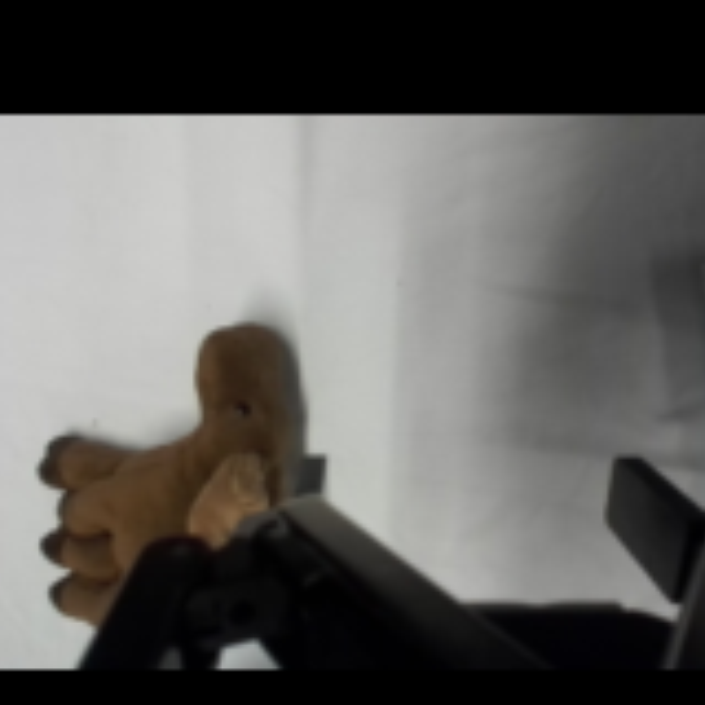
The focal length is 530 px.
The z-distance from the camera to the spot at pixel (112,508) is 27 cm.
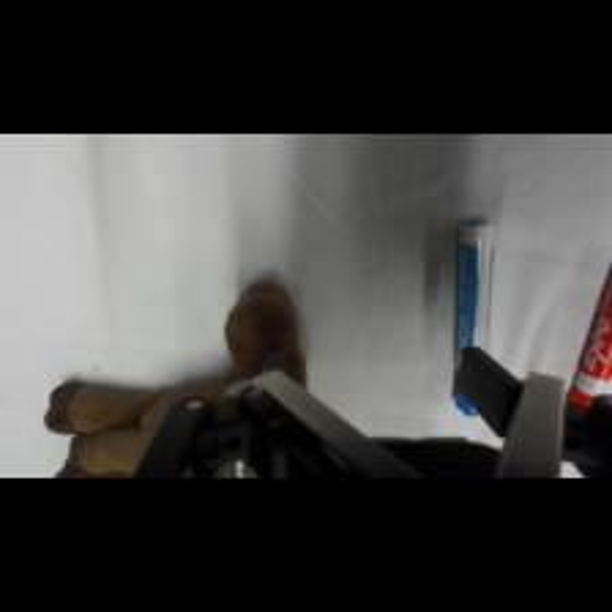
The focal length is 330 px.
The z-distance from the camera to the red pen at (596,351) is 21 cm.
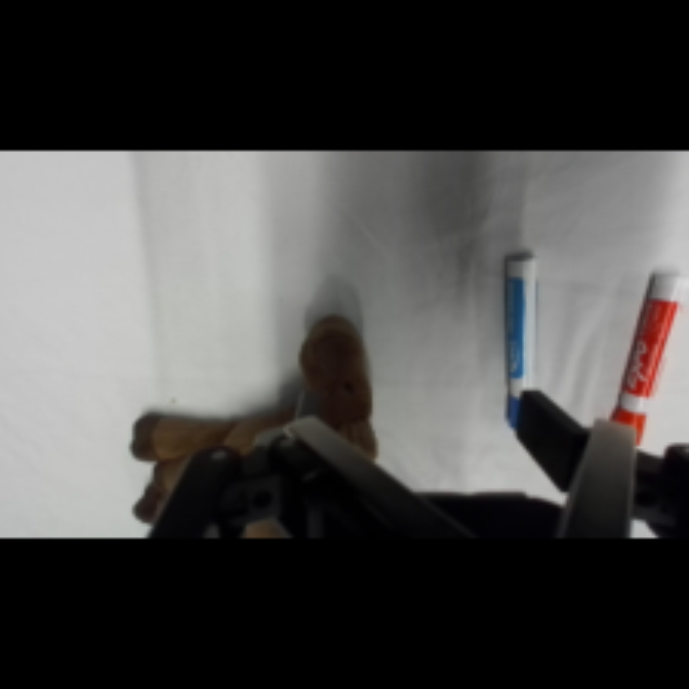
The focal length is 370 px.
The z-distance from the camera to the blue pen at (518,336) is 25 cm.
